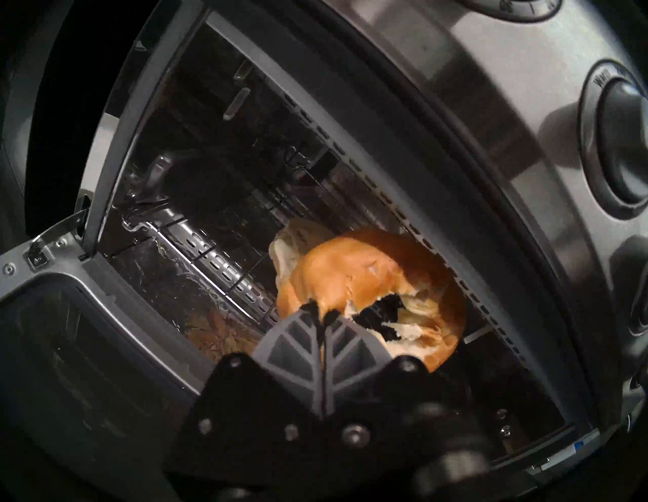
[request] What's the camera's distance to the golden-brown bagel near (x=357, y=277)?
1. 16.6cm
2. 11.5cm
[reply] 2
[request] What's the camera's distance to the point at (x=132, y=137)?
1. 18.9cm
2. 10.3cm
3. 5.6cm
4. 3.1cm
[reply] 2
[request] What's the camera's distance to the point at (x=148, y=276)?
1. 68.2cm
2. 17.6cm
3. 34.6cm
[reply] 2
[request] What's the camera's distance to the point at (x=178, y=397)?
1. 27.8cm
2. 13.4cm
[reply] 2
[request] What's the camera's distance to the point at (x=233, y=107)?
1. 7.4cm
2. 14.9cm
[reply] 2
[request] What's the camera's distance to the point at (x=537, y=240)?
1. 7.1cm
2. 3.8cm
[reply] 1
